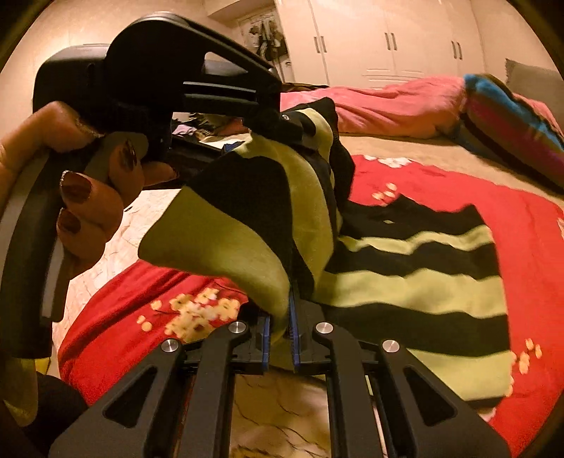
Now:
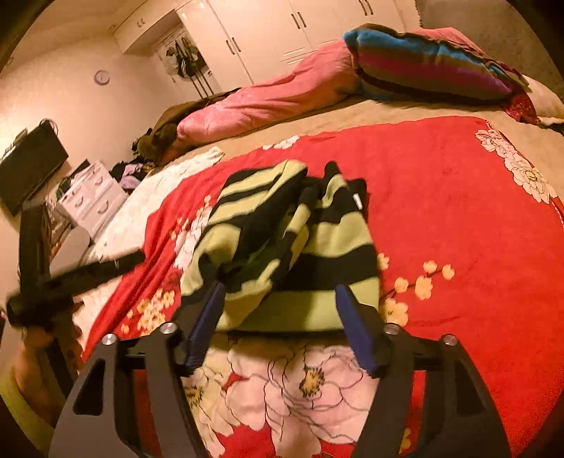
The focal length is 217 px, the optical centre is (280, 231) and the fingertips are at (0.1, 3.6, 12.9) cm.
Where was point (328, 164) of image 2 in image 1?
[467, 207]
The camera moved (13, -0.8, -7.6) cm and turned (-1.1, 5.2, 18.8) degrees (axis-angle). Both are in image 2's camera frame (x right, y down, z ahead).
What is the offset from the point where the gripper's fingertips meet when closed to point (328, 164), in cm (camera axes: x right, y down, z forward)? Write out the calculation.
In image 1: (467, 207)
Lens distortion: too large to triangulate
Depth ≈ 28.6 cm
Right of the camera ≈ 6.8 cm
Down from the camera ≈ -9.4 cm
Offset = (right, down, depth) - fingertips = (6.8, -9.4, 28.6) - (0.1, 3.6, 12.9) = (6.7, -13.0, 15.7) cm
If I closed now, would that point be between the fingertips? no
